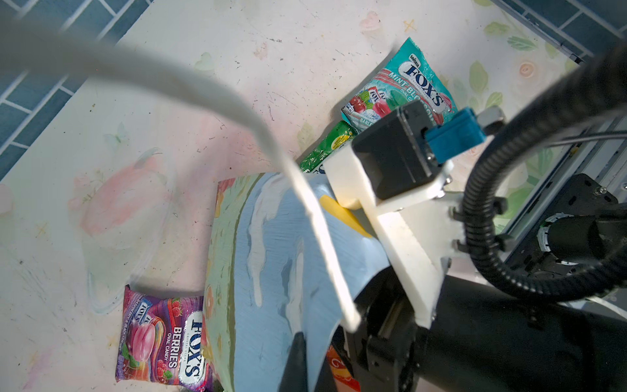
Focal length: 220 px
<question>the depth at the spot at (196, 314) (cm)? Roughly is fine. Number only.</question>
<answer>33</answer>
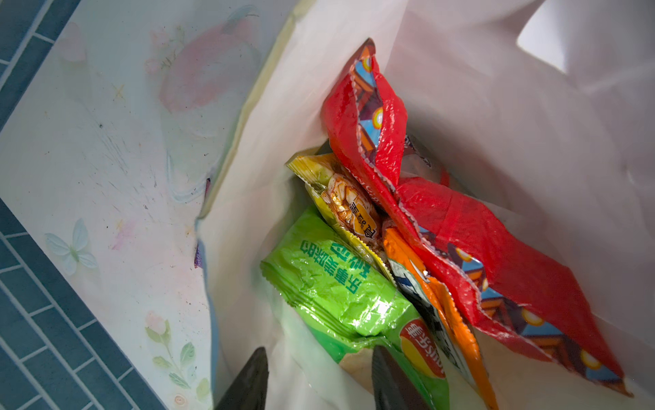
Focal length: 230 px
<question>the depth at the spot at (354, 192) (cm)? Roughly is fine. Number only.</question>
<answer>14</answer>
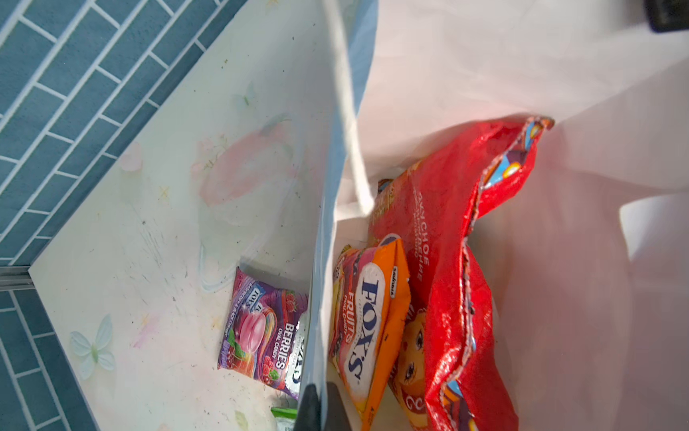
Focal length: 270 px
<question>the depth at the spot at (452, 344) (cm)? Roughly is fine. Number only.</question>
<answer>14</answer>
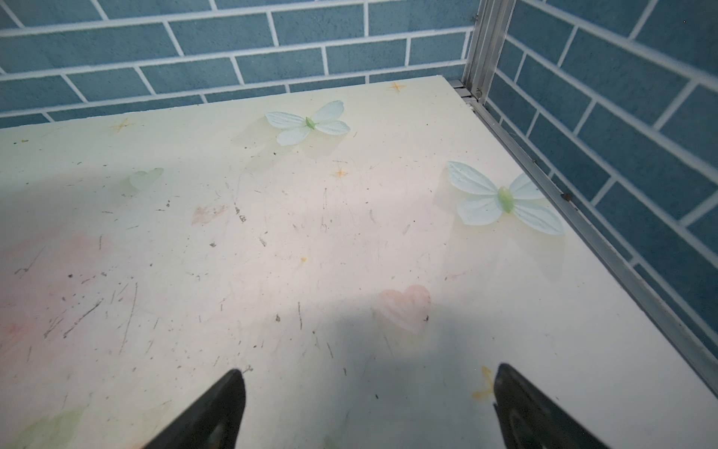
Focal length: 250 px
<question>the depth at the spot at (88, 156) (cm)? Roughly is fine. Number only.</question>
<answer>30</answer>
